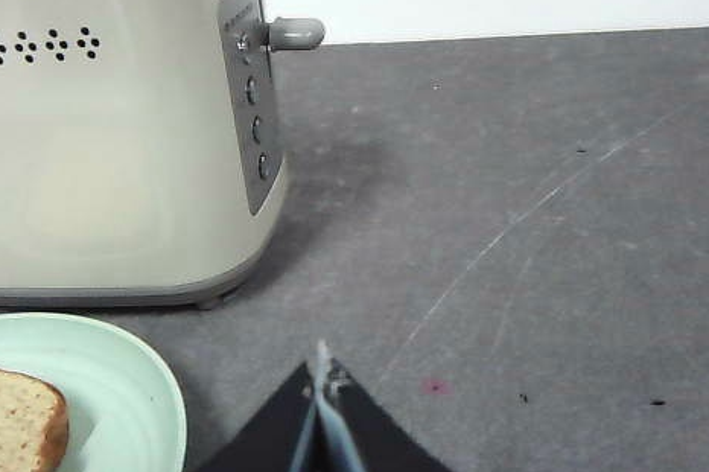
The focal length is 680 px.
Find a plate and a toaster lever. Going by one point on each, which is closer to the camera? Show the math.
Plate: at (134, 408), depth ≈ 29.6 cm
Toaster lever: at (294, 31), depth ≈ 36.0 cm
Compare the depths: 29.6 < 36.0
Closer to the camera: plate
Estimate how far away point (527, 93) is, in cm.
58.8
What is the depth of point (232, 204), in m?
0.339
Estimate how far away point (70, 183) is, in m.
0.317
